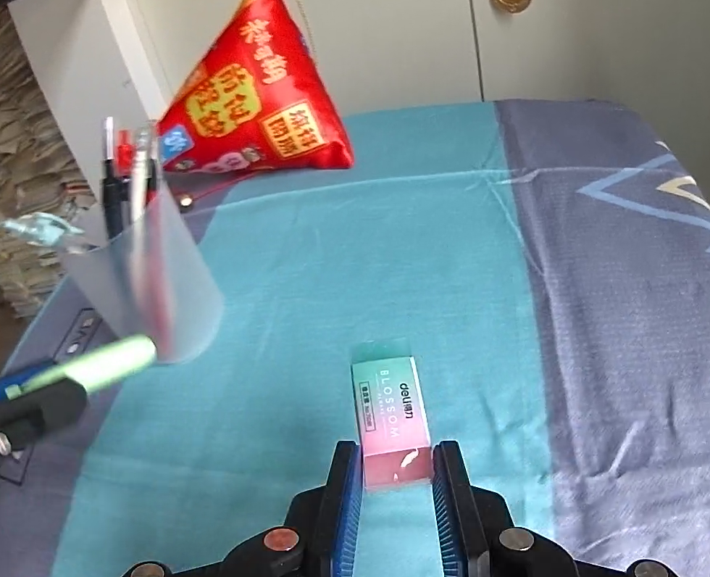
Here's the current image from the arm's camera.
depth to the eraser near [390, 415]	12cm
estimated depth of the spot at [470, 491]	9cm
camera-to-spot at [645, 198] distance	27cm
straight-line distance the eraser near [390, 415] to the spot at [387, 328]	12cm
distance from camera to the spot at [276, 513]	17cm
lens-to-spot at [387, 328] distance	24cm
